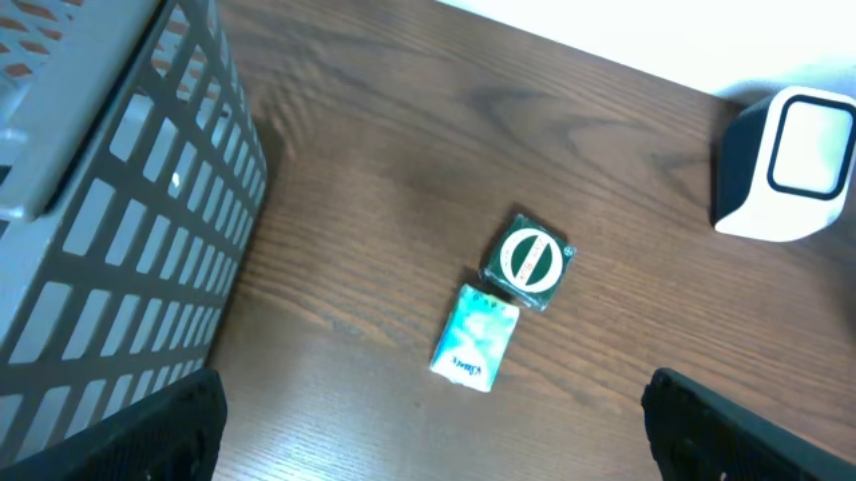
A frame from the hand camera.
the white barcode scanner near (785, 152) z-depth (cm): 37.1
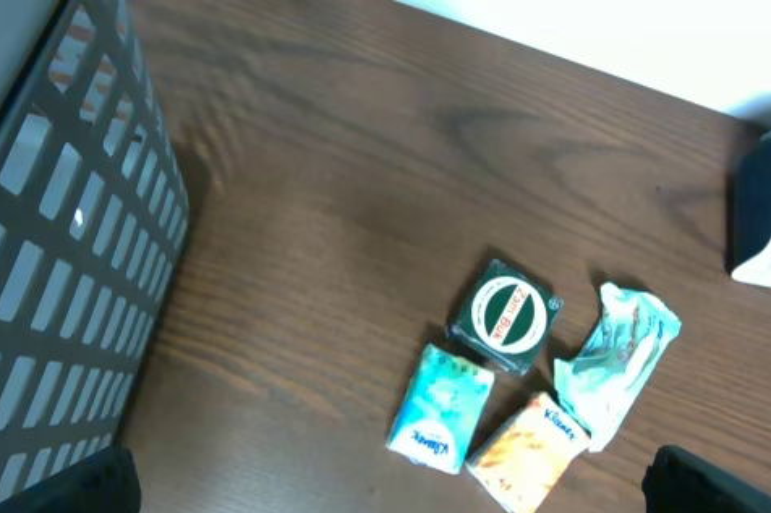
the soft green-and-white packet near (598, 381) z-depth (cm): 36.3
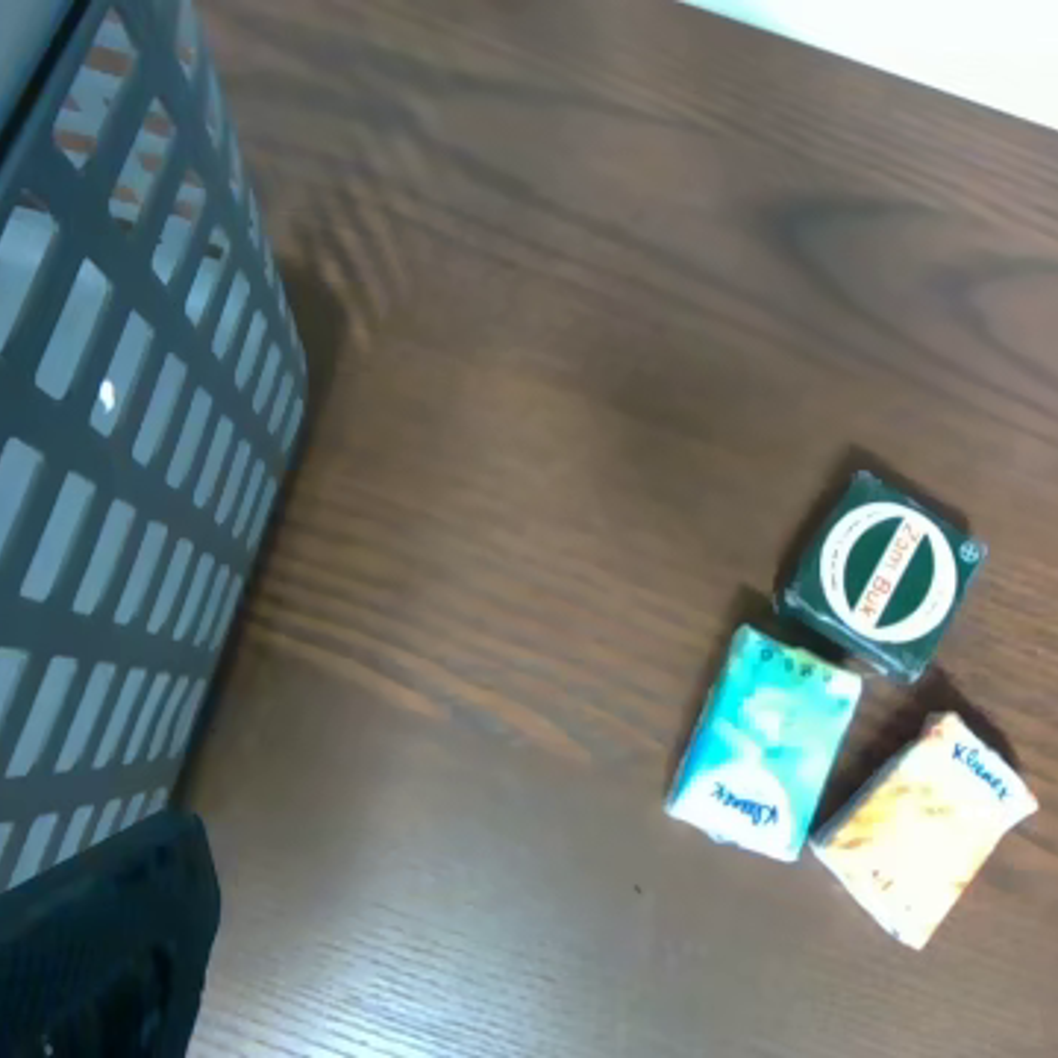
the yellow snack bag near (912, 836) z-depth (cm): 35.2
